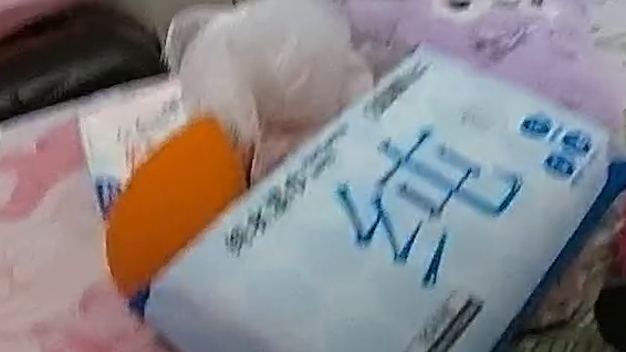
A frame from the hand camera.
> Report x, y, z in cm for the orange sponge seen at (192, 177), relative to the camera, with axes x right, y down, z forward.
(-2.3, -3.1, 21.2)
